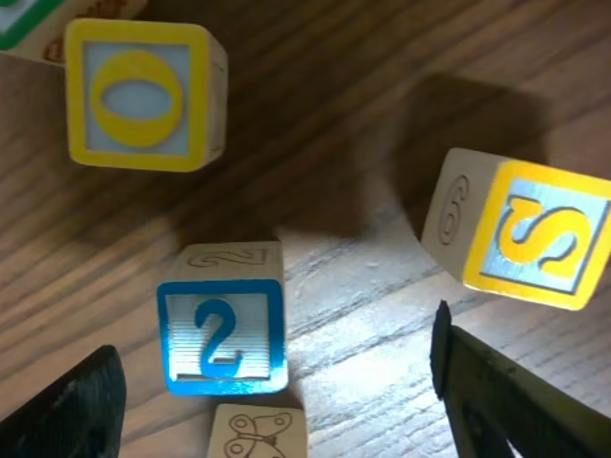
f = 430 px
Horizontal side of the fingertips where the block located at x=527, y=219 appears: right
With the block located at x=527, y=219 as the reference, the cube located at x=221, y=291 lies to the left in the picture.
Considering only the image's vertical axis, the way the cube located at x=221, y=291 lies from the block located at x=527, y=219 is down.
